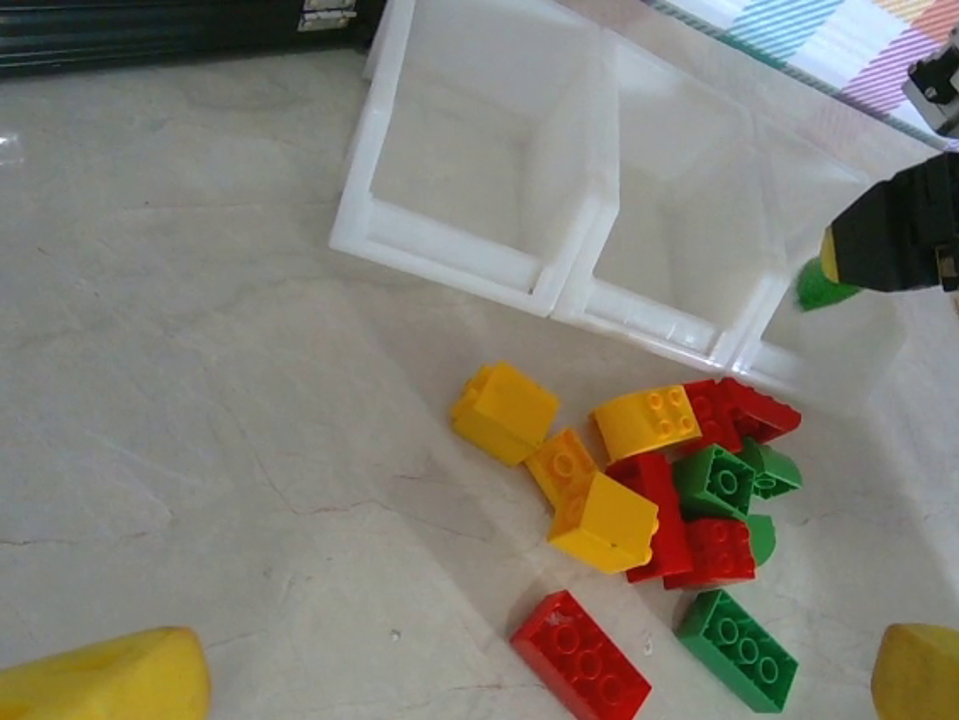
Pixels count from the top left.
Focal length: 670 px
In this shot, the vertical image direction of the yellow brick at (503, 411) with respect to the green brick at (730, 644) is up.
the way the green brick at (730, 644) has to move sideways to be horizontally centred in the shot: left.
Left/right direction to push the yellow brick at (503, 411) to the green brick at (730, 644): right.
